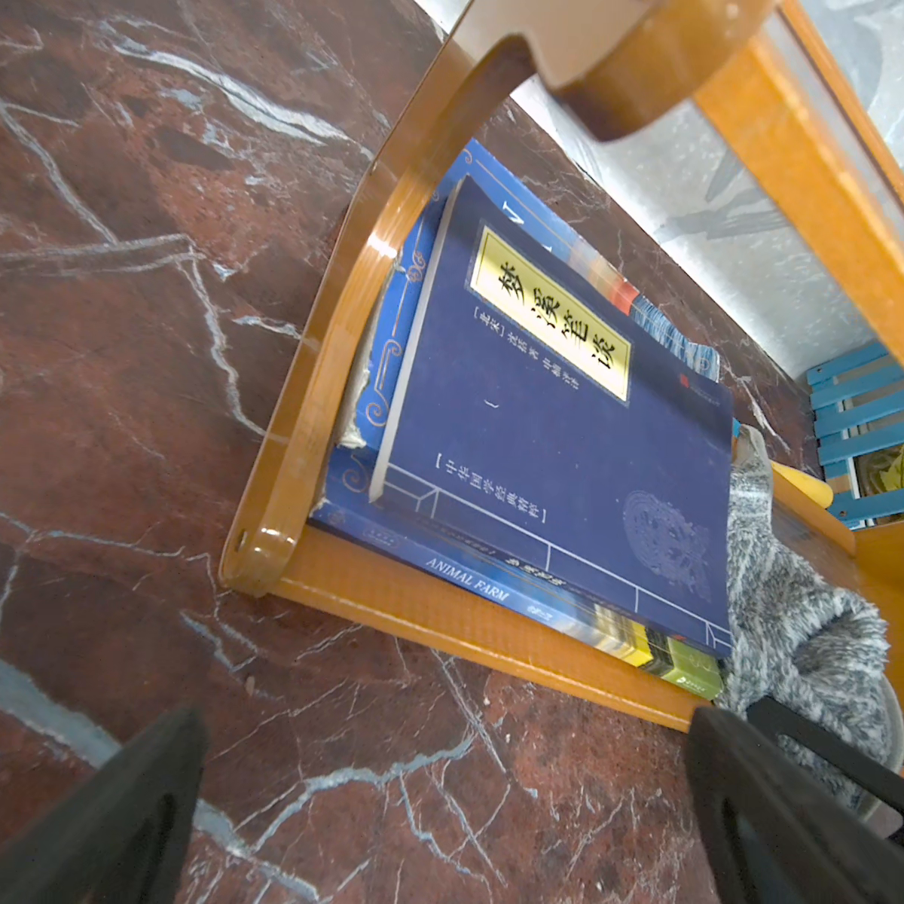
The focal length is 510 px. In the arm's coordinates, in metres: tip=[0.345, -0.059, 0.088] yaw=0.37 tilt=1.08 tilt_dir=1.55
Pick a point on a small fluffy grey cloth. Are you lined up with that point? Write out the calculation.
Small fluffy grey cloth: pixel (811, 648)
Where the gripper would land, going straight down: (291, 735)
Offset right in the picture ~ 0.258 m
Offset up in the picture ~ 0.037 m
Picture right, in the arm's axes = (cos(yaw), sin(yaw)) = (cos(0.37), sin(0.37)) = (0.932, 0.362)
Picture up, in the arm's axes = (-sin(yaw), cos(yaw)) = (-0.362, 0.932)
Move = offset right * picture right + offset up * picture up = 0.258 * (0.932, 0.362) + 0.037 * (-0.362, 0.932) = (0.227, 0.128) m
New position = tip + move = (0.345, -0.059) + (0.227, 0.128) = (0.572, 0.069) m
Length of the move = sqrt(0.227**2 + 0.128**2) = 0.261 m
Lined up (within 0.02 m)? 0.261 >= 0.02, so no
